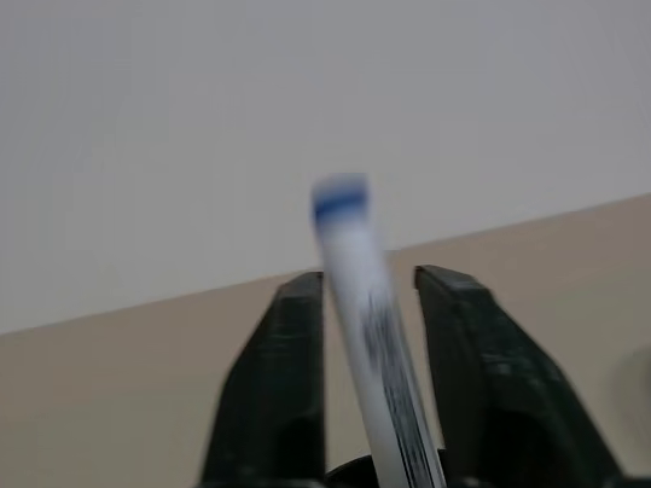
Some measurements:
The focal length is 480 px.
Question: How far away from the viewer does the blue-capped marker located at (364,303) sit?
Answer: It's about 10.1cm away.

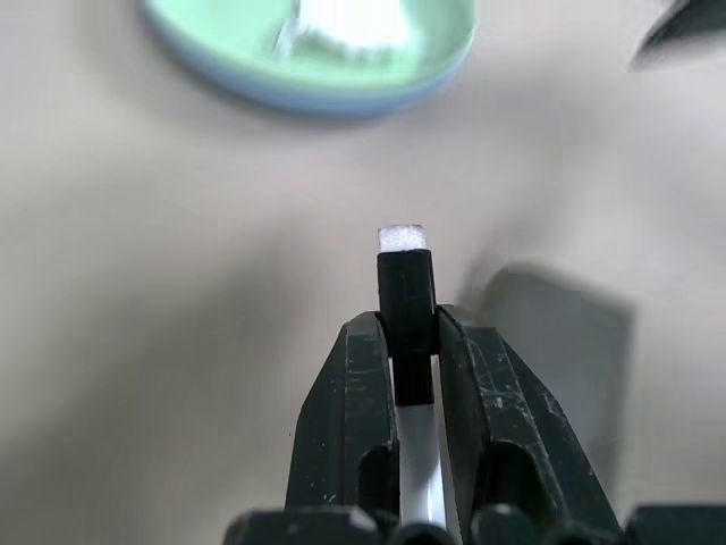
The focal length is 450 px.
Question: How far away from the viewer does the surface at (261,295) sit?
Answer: It's about 19.2cm away.

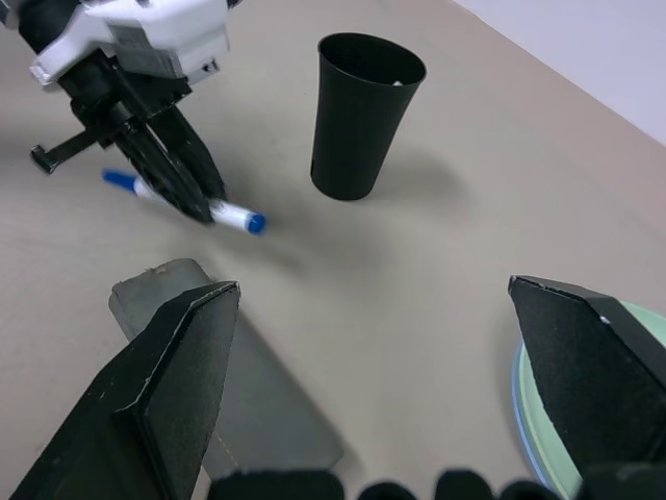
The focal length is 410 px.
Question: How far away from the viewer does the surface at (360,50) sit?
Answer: It's about 33.4cm away.

